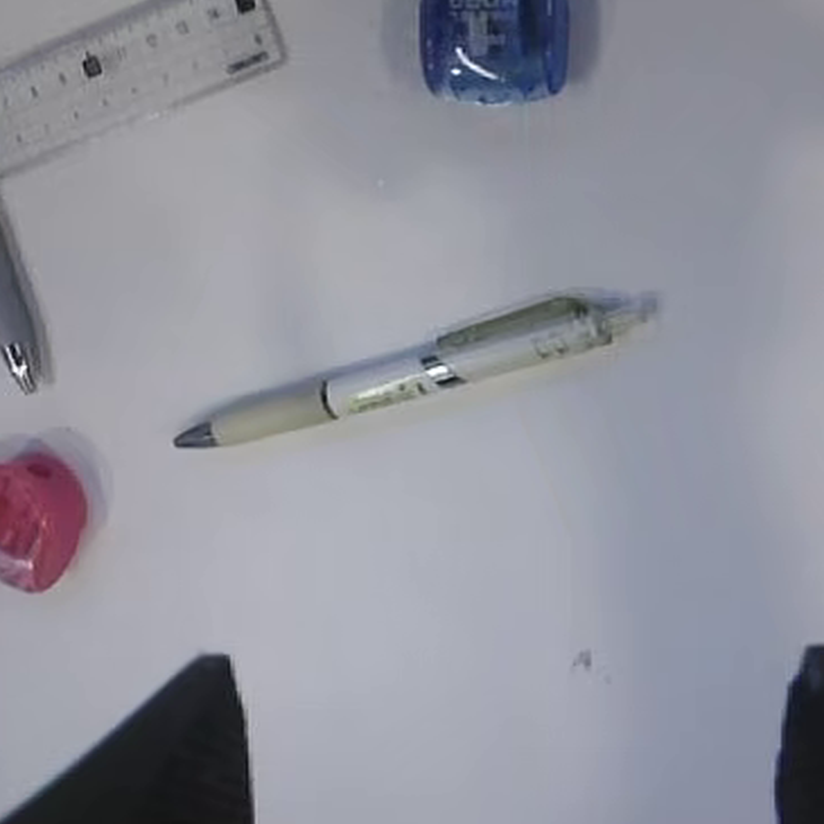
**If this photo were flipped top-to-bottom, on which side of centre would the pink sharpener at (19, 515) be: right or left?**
left

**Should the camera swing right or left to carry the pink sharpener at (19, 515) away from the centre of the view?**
right

